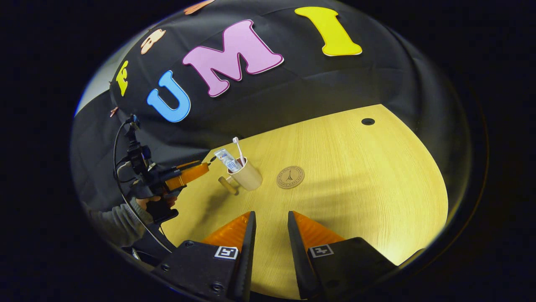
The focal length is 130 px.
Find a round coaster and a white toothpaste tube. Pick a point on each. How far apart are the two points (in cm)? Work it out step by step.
Round coaster: pixel (291, 176), depth ≈ 39.1 cm
White toothpaste tube: pixel (222, 154), depth ≈ 38.1 cm
Offset across the image ≈ 21.7 cm
Depth offset = 39.1 - 38.1 = 1.0 cm
Straight-line distance = √(offset across the image² + depth offset²) = √(21.7² + 1.0²) = 21.7 cm
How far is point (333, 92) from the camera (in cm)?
45.6
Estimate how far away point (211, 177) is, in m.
0.64
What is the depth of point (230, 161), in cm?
39.6
